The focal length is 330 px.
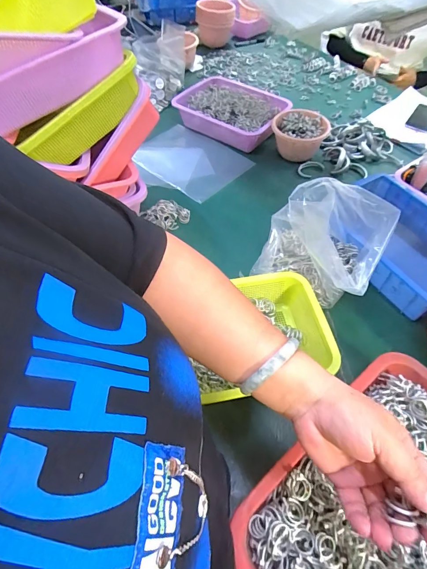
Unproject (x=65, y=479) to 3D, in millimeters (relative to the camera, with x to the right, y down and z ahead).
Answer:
(-59, 77, 140)

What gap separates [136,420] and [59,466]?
0.120ft

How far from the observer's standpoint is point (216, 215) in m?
0.800

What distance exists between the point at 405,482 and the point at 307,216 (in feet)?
1.062

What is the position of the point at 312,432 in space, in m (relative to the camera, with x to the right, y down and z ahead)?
(0.079, 0.116, 0.270)

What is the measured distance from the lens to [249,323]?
293 millimetres

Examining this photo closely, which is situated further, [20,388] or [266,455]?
[266,455]

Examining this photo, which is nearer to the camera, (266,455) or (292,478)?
(292,478)

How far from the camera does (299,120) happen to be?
0.838 metres

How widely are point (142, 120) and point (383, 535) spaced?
673 mm

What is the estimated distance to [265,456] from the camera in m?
0.496

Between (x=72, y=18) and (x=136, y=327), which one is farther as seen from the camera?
(x=72, y=18)

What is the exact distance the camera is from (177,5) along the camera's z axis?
1.389m

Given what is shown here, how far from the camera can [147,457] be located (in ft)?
0.533

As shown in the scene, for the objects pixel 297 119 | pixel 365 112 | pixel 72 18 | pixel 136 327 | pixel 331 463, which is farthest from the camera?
pixel 365 112

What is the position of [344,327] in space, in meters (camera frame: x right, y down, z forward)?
(0.254, 0.082, 0.642)

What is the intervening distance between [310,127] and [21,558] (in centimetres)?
91.9

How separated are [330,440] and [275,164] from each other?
0.766 meters

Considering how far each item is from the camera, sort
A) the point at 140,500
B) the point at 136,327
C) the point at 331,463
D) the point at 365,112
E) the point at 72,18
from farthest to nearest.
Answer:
the point at 365,112 > the point at 72,18 > the point at 331,463 > the point at 136,327 > the point at 140,500

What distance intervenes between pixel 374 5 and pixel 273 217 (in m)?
0.329

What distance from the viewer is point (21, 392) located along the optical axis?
137 mm

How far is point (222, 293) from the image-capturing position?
0.305 m

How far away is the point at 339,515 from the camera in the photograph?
368mm
